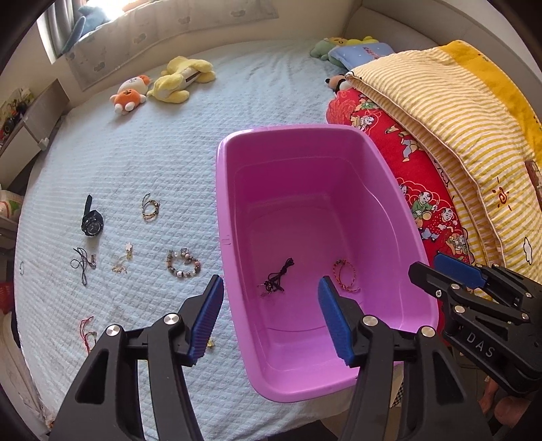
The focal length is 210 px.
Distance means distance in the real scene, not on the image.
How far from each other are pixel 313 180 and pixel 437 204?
0.811ft

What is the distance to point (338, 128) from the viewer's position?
0.989ft

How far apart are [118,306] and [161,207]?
24.7 centimetres

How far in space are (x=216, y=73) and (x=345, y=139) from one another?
2.270 feet

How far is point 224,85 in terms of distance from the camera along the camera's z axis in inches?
24.48

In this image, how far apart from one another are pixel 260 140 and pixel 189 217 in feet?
0.769

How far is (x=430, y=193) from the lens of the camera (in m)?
0.254

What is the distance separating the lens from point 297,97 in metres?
0.606

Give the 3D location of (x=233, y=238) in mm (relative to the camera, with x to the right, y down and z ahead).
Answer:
(-42, 13, 226)

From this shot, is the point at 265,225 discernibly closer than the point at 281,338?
No

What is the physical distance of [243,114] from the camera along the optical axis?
0.556m

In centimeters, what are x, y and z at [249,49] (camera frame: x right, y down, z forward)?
(-11.0, -89.9, 76.4)

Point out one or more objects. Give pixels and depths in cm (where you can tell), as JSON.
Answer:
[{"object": "gold bracelet", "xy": [150, 207]}, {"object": "folded red quilt", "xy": [417, 190], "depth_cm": 27.1}, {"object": "black cord necklace", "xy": [276, 276]}, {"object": "small pale charm", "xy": [128, 247], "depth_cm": 38.6}, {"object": "bead bracelet", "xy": [183, 263]}, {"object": "pink plastic bin", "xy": [224, 217], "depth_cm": 23.1}]

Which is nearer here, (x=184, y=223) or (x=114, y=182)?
(x=184, y=223)

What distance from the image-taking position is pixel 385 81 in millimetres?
273

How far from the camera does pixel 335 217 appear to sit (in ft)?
1.446

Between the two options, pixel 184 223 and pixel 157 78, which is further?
pixel 157 78

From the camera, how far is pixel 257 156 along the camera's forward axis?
0.323m
